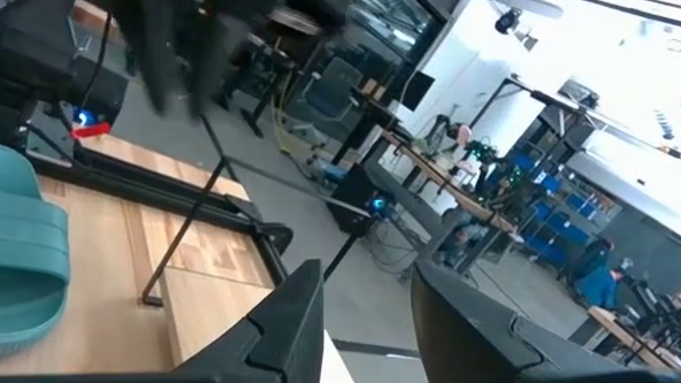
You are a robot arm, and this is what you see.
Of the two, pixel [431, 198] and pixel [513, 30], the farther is pixel [513, 30].
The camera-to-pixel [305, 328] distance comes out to seven centimetres.
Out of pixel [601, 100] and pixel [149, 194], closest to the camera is pixel [149, 194].
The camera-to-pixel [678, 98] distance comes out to four hundred eleven centimetres.
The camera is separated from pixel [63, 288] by thirty-six centimetres.
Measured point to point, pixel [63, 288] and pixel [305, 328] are thirty-seven centimetres apart.
